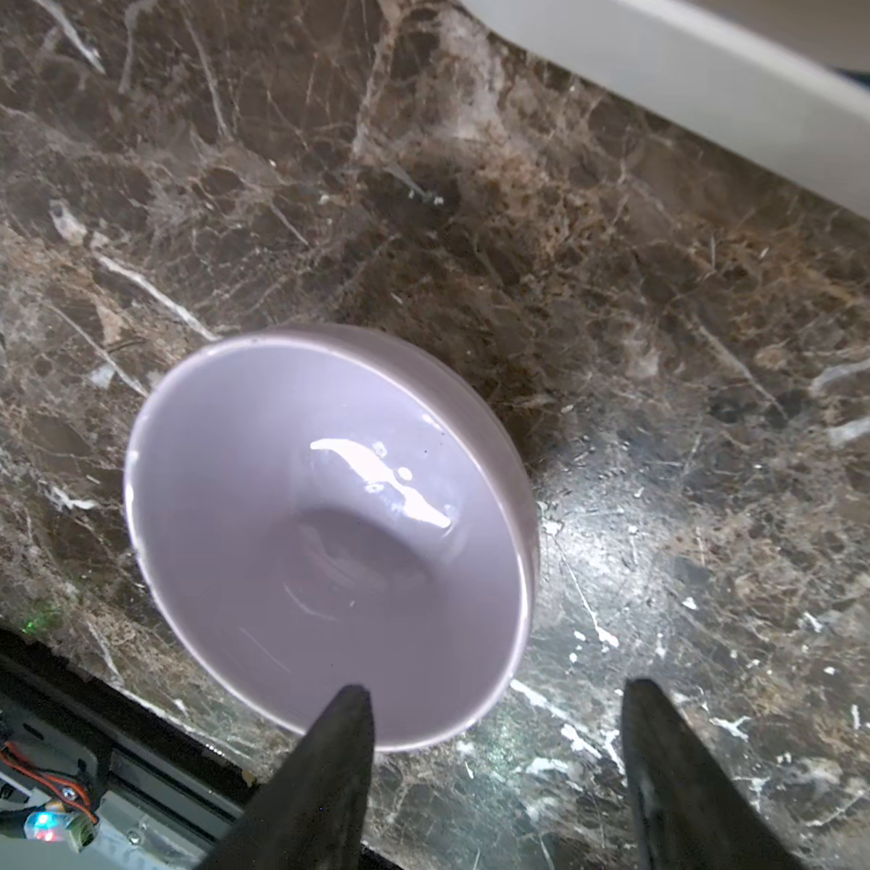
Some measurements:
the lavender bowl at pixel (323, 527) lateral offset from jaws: 62 mm left
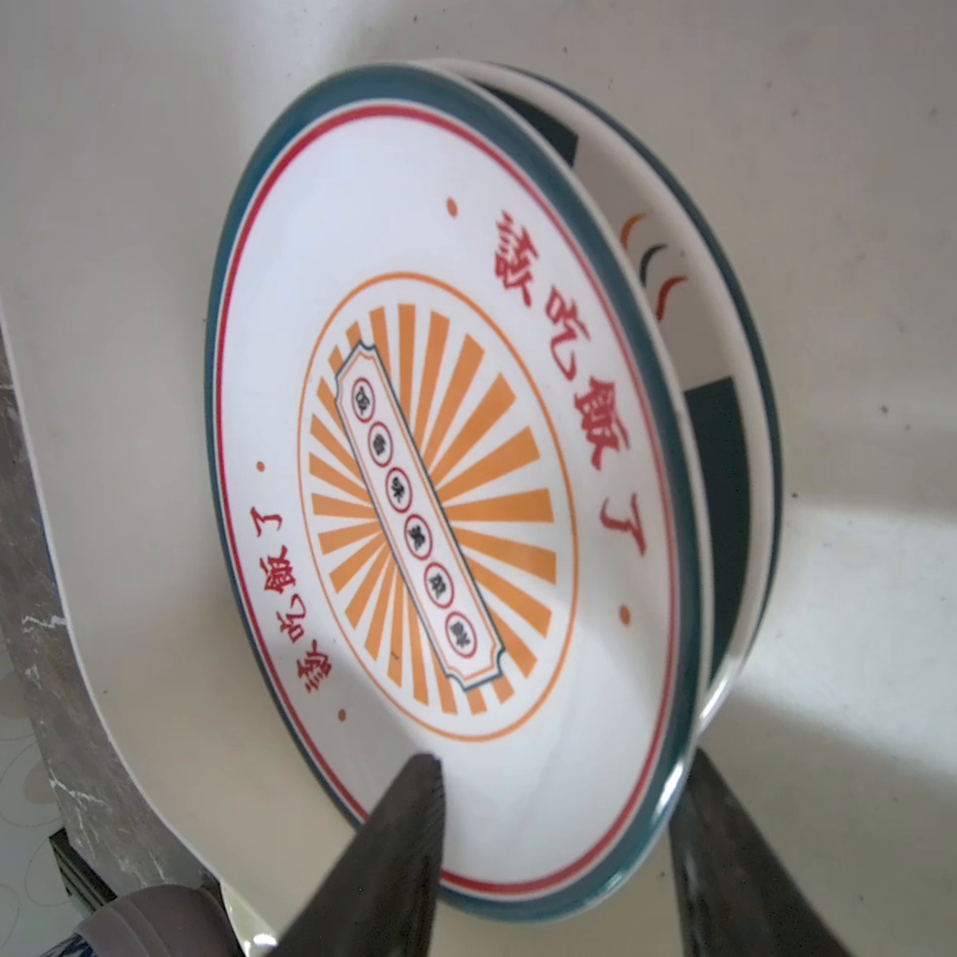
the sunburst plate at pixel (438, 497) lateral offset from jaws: 28 mm left
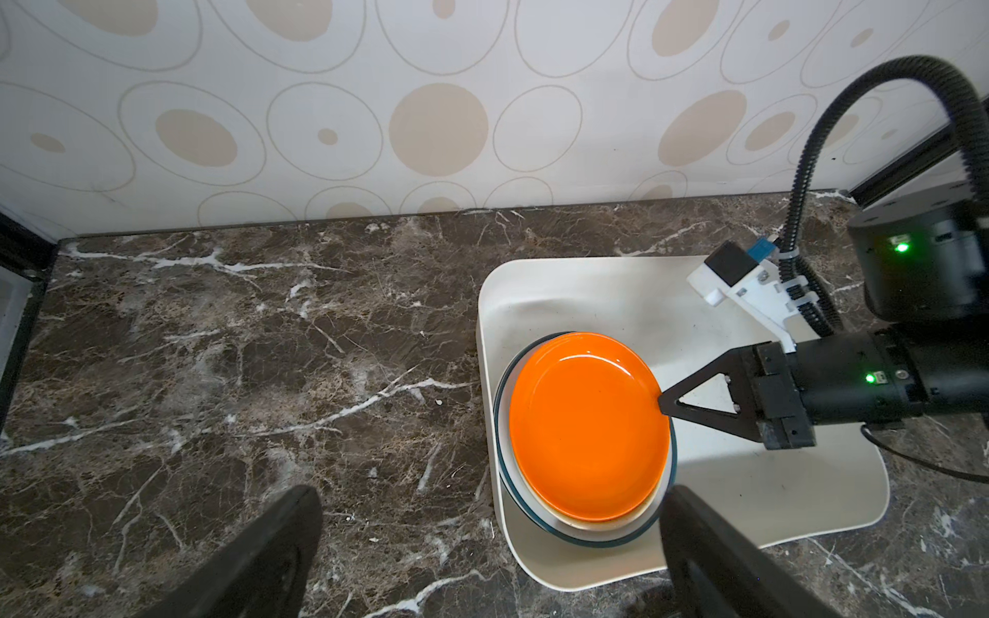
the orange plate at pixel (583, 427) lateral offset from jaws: 90 mm right
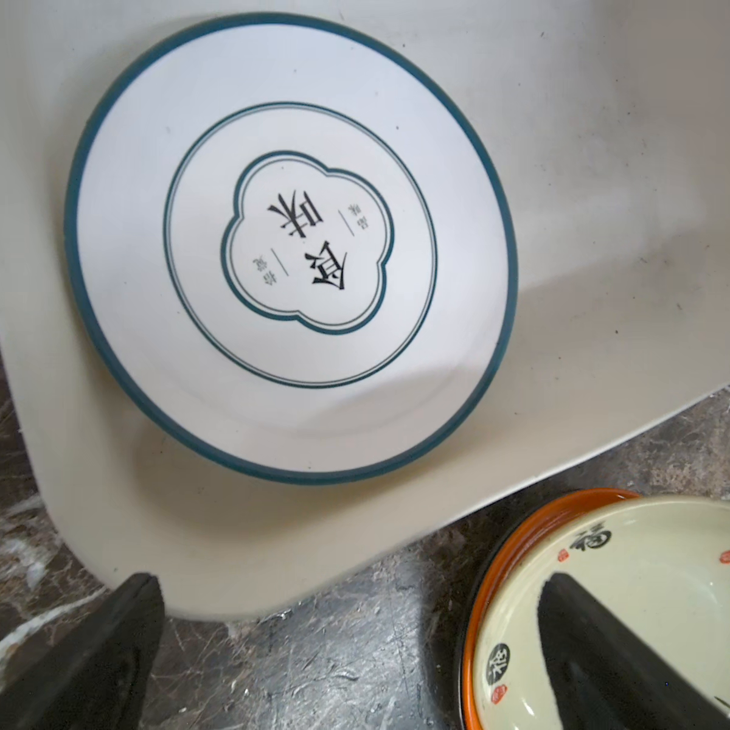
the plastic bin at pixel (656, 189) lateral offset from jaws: 201 mm right
